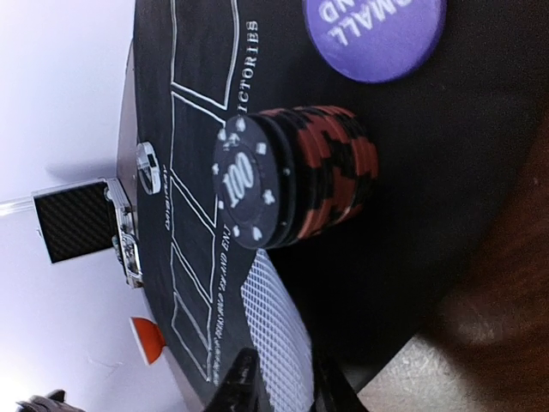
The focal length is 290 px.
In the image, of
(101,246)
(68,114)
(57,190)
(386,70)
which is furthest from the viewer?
(101,246)

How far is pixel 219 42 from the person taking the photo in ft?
0.462

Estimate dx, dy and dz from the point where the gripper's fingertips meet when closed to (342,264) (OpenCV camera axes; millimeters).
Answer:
(21, -33, 9)

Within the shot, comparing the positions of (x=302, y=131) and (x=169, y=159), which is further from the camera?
(x=169, y=159)

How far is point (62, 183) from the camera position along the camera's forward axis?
25.86 inches

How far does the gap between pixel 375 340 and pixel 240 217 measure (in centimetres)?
6.4

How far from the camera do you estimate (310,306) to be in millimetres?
119

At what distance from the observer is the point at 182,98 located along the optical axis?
0.648 feet

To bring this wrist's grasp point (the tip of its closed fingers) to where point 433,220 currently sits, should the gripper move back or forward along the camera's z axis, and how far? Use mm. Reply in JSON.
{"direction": "back", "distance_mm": 22}

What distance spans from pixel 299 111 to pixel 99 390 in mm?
877

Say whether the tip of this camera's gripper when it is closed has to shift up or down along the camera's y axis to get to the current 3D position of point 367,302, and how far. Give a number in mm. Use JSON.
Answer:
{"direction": "up", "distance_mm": 21}

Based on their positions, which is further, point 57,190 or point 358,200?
point 57,190

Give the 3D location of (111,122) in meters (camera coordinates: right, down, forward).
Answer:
(-0.364, -0.178, 0.548)

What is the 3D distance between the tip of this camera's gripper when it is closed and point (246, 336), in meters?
0.097

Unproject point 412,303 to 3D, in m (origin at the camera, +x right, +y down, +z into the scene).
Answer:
(0.041, 0.030, 0.079)

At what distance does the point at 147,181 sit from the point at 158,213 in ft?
0.129

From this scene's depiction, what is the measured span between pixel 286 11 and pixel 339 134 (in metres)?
0.060

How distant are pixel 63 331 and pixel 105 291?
177 mm

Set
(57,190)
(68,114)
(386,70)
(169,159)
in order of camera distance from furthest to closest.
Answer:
(57,190) > (68,114) > (169,159) > (386,70)

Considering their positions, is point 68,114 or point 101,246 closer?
point 68,114

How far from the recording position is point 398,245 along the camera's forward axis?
0.081 metres

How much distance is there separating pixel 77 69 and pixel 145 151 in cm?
29.1

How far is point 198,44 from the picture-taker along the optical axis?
0.523 feet

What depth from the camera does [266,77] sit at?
116mm

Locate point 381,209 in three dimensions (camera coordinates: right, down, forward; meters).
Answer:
(0.031, 0.002, 0.084)

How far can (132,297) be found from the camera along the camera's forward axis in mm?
728

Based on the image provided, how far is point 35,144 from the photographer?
0.485 m
